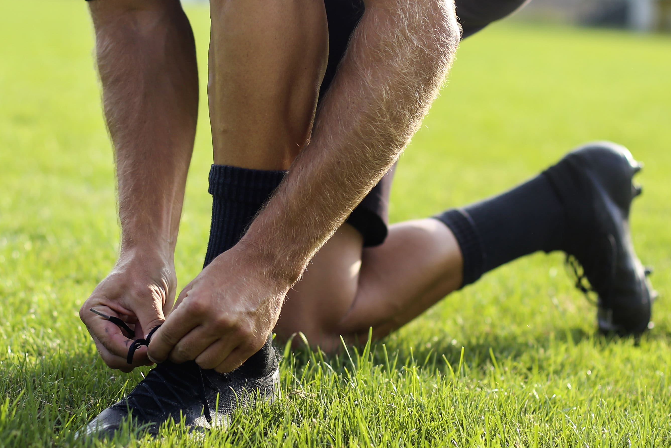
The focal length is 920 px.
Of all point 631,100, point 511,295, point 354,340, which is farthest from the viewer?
point 631,100

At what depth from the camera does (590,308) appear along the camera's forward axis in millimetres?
2386

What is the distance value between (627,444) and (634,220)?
218cm

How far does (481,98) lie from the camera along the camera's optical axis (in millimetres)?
7510

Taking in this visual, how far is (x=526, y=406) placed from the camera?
1.60m

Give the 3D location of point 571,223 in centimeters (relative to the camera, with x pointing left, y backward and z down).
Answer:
(-52, -208, 0)

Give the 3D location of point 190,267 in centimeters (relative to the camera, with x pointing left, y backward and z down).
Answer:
(38, -240, 11)

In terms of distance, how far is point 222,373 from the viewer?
54.8 inches

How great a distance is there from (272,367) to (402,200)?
205cm

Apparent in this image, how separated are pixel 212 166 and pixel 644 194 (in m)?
3.02

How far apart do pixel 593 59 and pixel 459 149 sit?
1019 centimetres

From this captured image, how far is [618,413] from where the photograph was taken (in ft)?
5.25

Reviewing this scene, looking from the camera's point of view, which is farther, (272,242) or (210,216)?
(210,216)

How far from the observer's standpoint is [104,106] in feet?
6.10

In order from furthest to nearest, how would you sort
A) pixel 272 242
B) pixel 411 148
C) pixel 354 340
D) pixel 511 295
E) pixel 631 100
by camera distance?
pixel 631 100 → pixel 411 148 → pixel 511 295 → pixel 354 340 → pixel 272 242

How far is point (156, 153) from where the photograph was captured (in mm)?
1804

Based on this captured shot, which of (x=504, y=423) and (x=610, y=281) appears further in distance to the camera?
(x=610, y=281)

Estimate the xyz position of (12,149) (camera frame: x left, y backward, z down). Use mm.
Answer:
(1419, -3976, -326)

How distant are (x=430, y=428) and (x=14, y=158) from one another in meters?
2.83

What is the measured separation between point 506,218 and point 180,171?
2.38 feet

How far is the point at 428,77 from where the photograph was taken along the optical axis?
1348mm

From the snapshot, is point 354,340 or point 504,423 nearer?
point 504,423

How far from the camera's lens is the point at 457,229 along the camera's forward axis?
6.64 feet
